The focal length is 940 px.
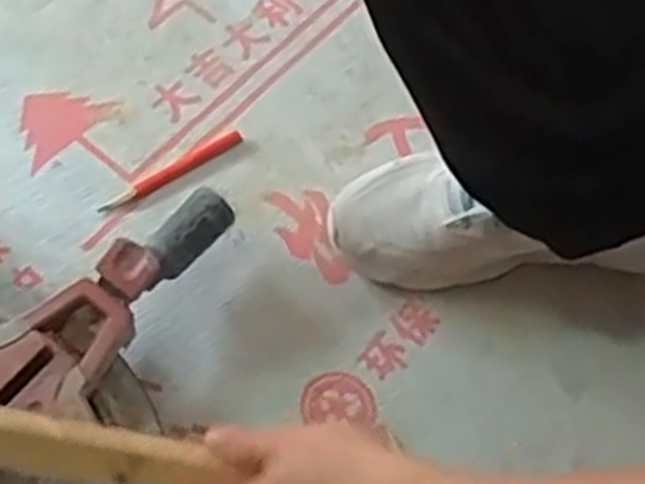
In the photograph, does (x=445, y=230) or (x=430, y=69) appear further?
(x=445, y=230)

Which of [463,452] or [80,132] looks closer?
[463,452]

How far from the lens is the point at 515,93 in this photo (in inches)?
22.33

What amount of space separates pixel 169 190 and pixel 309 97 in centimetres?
15.1

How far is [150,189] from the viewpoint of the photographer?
29.05 inches

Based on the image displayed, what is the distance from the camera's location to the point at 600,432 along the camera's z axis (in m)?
0.673

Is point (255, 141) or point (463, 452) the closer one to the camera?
point (463, 452)

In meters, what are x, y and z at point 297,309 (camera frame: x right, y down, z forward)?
(-0.019, 0.051, 0.706)

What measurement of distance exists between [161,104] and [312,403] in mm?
283

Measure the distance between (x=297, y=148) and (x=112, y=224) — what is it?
0.164 metres

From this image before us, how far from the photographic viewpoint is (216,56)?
80.6cm

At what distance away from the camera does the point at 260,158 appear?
0.765 meters

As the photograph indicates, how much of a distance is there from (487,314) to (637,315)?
111 mm

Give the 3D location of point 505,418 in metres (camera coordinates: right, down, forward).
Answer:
(0.127, 0.124, 0.674)

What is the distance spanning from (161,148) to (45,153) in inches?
3.70

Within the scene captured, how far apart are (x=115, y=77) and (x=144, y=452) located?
1.225 feet

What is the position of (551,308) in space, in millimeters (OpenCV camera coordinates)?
(170, 50, 723)

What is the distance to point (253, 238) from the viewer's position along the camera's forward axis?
0.729 metres

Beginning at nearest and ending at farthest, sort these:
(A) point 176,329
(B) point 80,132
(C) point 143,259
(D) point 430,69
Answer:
(D) point 430,69
(C) point 143,259
(A) point 176,329
(B) point 80,132

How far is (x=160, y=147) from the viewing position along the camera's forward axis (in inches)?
29.97

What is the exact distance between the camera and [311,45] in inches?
32.37

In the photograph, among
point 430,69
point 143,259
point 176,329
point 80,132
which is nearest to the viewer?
point 430,69

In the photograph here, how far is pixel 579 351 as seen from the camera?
70.7cm
